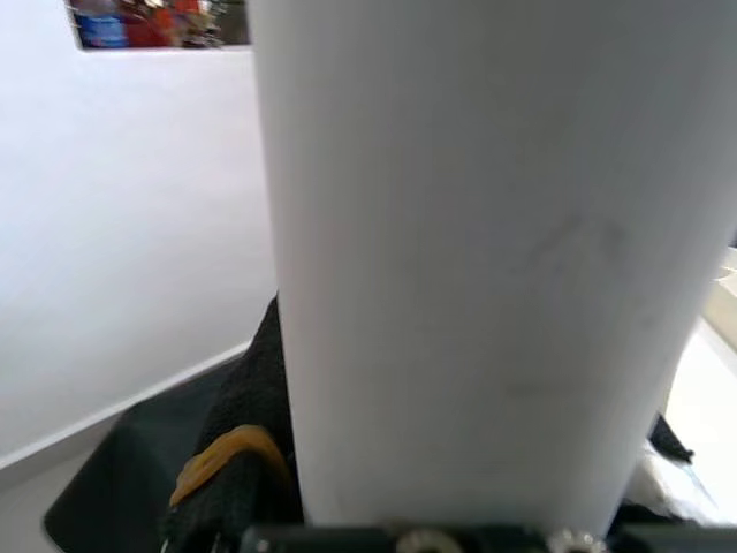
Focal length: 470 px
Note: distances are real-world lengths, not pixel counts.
Checking: how far is the spot at pixel (666, 282) from the spot at pixel (341, 419)? A rough figure will do. Answer: Around 2 inches
So is the spot at pixel (344, 408) further from the camera than 1.5 inches, would you say? Answer: Yep
Depth to the spot at pixel (666, 282), please. A rough figure will do. Answer: Around 2 inches
What is the distance between the camera and the spot at pixel (356, 466)? A rough figure will do. Answer: Around 3 inches
I'd like the distance from the camera to the spot at pixel (412, 521). A rough figure will do. Answer: Around 3 inches
